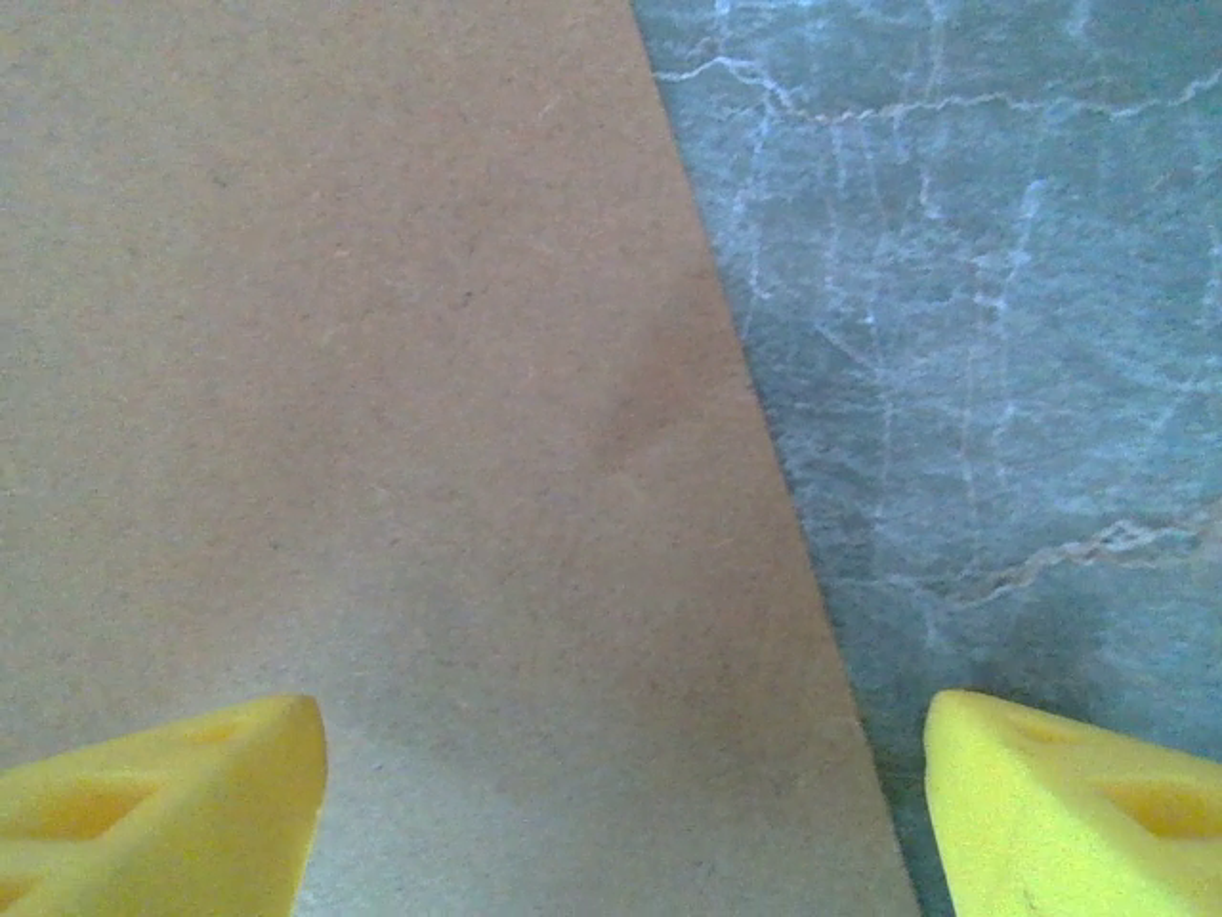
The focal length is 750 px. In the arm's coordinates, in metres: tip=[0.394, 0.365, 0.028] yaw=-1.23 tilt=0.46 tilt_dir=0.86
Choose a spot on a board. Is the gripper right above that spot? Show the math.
Board: at (382, 383)
Going straight down, the gripper lands at: (634, 709)
Error right in the image ≈ -0.036 m
Error up in the image ≈ 0.043 m
Image right, in the arm's axes = (cos(yaw), sin(yaw)) = (cos(-1.23), sin(-1.23)) = (0.334, -0.942)
Image up, in the arm's axes = (-sin(yaw), cos(yaw)) = (0.942, 0.334)
Move = error right * image right + error up * image up = -0.036 * (0.334, -0.942) + 0.043 * (0.942, 0.334) = (0.028, 0.048) m
Target = tip + move = (0.394, 0.365) + (0.028, 0.048) = (0.422, 0.413) m
Length of the move = sqrt(0.028^2 + 0.048^2) = 0.056 m
Lined up (within 0.02 m)? 0.056 >= 0.02, so no
